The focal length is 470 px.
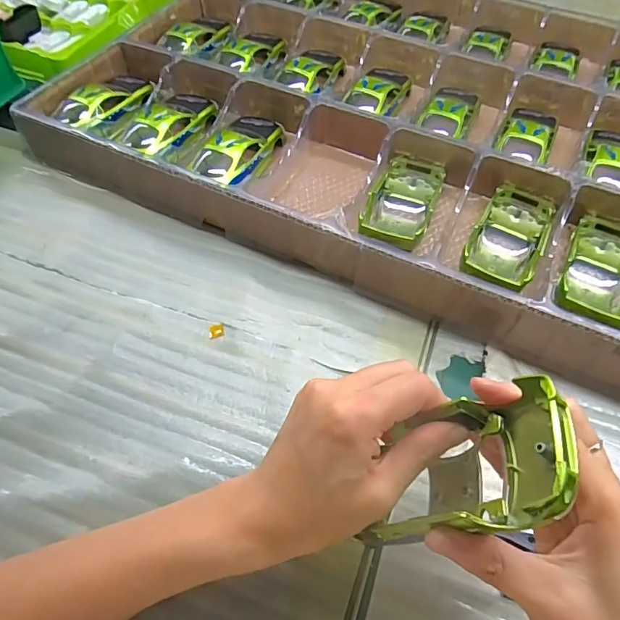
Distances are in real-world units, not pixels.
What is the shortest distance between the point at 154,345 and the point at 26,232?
0.178 meters

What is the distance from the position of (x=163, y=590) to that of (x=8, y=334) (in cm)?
23.4

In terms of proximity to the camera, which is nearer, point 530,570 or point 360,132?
point 530,570

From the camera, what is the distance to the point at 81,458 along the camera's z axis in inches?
11.71

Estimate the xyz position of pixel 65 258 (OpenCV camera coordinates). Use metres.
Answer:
(-0.207, -0.044, 0.395)

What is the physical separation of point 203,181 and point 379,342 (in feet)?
0.633

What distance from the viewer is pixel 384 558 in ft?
0.889

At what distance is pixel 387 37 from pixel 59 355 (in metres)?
0.462

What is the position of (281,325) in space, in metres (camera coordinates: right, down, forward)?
(-0.022, 0.012, 0.355)

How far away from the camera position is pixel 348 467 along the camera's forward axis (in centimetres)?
19.8

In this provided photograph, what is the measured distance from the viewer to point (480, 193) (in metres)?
0.426

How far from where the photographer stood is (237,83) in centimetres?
45.5

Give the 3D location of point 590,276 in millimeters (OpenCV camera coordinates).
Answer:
(230, -28, 381)

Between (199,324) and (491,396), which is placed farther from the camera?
(199,324)

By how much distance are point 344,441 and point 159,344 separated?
0.198 m

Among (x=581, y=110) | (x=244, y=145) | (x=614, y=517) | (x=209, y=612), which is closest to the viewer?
(x=614, y=517)

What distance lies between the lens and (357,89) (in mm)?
478

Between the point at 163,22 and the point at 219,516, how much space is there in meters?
0.562

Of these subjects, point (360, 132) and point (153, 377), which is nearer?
point (153, 377)

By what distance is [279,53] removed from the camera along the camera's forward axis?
539 mm

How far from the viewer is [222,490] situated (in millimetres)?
235

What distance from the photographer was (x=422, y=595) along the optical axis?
0.844 ft

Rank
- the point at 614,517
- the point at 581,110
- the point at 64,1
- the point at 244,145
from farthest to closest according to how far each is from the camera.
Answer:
the point at 64,1
the point at 581,110
the point at 244,145
the point at 614,517
